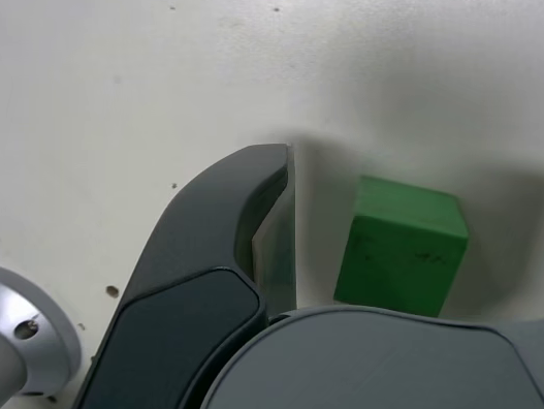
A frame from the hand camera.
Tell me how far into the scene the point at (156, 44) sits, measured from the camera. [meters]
Around 0.174 m.

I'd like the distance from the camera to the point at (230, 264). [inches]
Depth: 3.0 in.

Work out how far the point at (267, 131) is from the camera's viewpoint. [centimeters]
17.8 cm.

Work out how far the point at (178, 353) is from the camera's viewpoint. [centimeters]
6.3 cm from the camera.

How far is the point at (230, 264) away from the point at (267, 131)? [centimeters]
Just about 11.1 cm.

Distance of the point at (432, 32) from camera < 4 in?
no

